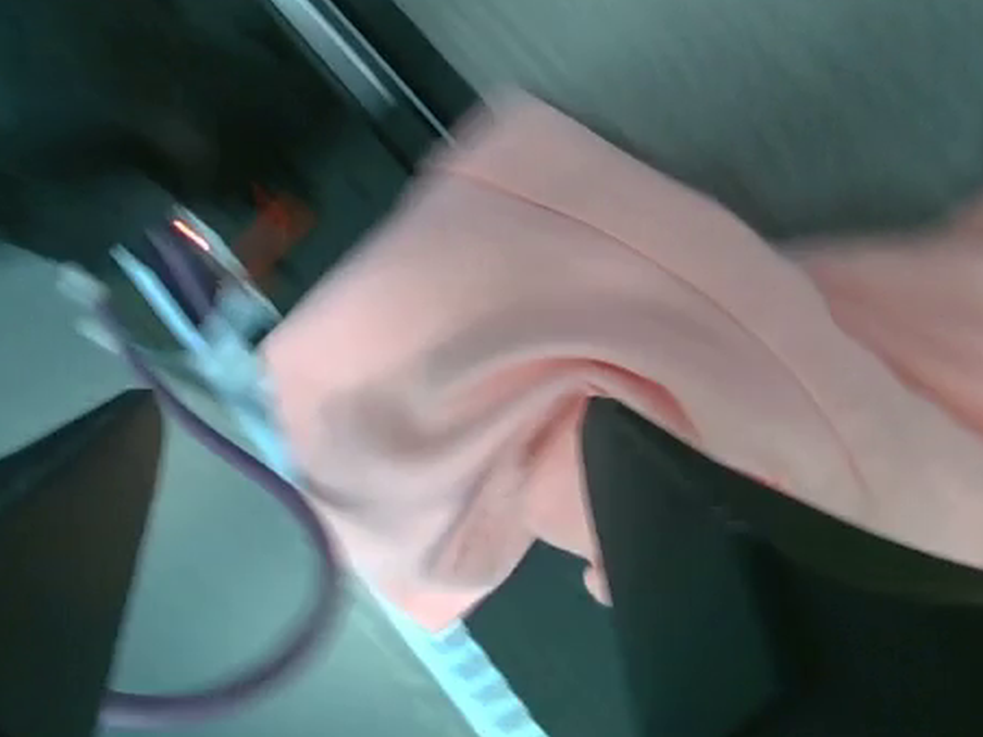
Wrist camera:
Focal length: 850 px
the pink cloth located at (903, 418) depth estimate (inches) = 7.9
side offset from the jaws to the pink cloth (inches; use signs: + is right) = 5.0
